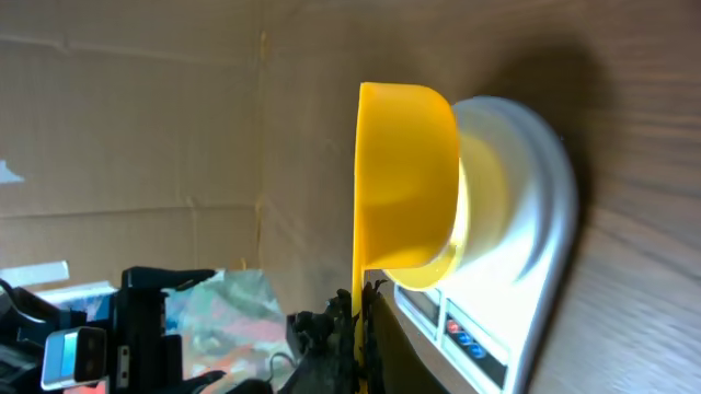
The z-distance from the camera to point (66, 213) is 839 mm.
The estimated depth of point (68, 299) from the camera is 898 mm.
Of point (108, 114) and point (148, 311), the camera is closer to point (148, 311).
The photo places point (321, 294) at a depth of 624 mm.
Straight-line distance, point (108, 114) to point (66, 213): 262 mm.
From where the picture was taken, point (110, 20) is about 766 mm away.
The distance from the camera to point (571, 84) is 219 mm.
